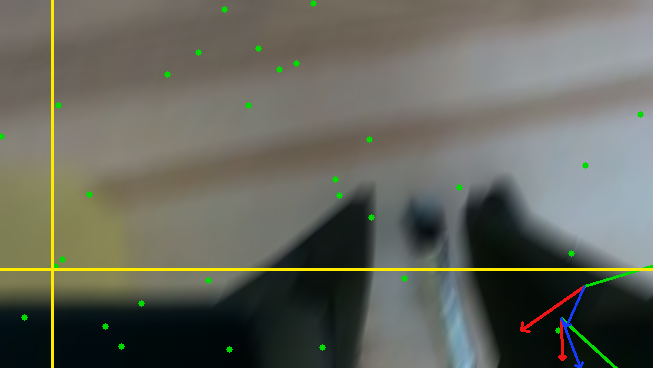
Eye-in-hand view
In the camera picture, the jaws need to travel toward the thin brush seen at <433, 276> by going down.
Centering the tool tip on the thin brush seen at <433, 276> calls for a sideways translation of 4 mm right.
